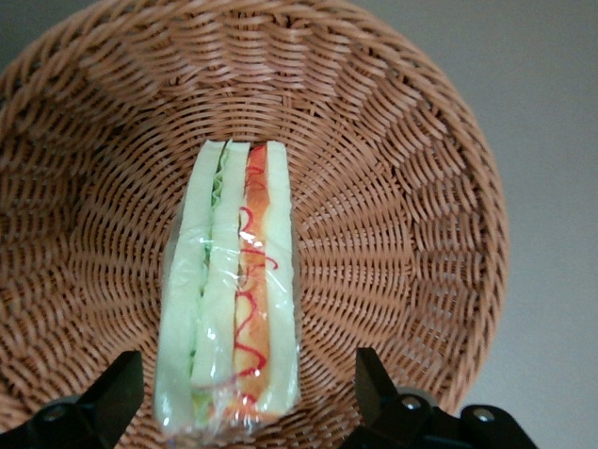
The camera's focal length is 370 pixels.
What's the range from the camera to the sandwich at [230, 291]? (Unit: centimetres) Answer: It's 14.1 centimetres away.
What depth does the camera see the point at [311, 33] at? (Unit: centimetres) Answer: That's 18.9 centimetres.
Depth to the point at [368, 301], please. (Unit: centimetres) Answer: Estimated at 24.2 centimetres.
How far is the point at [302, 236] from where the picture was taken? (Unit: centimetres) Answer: About 23.1 centimetres.
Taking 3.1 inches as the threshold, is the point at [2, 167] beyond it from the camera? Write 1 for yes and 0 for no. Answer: 1
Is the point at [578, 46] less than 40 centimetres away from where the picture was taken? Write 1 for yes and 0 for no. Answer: 1
